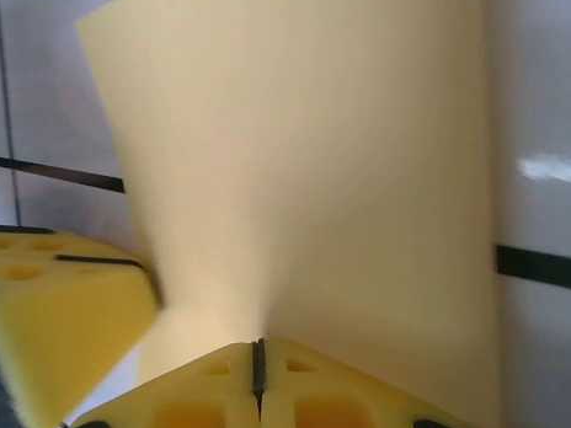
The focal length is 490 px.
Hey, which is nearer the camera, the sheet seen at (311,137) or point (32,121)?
The sheet seen at (311,137).
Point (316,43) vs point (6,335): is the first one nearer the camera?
Yes.
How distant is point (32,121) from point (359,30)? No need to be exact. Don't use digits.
Five inches.
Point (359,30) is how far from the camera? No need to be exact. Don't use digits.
Three inches.
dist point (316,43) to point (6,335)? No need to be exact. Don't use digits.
Three inches.
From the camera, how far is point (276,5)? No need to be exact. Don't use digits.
Three inches.
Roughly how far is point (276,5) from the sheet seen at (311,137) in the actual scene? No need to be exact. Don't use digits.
One inch.
